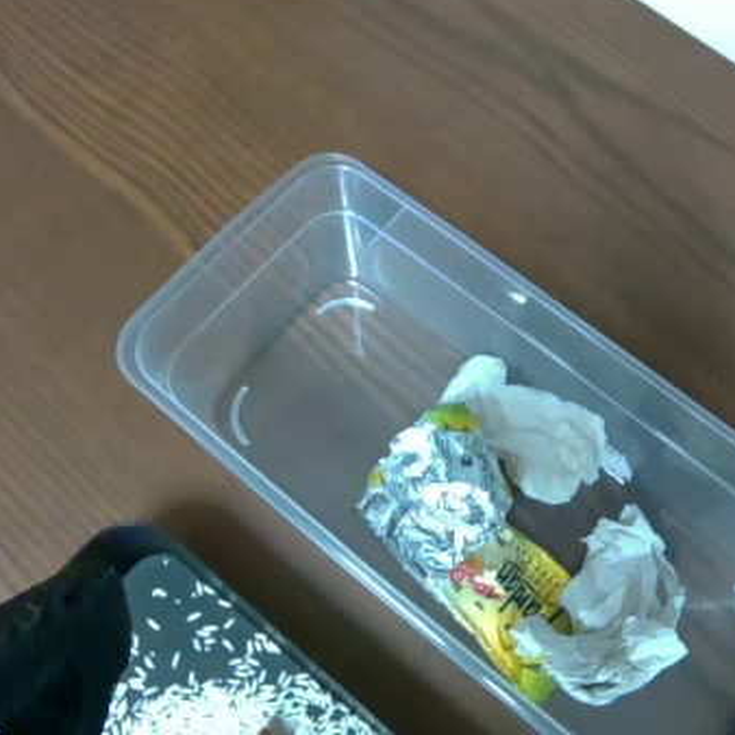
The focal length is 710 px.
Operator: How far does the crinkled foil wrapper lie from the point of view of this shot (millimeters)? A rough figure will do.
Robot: 315
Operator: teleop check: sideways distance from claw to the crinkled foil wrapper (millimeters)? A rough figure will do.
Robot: 7 left
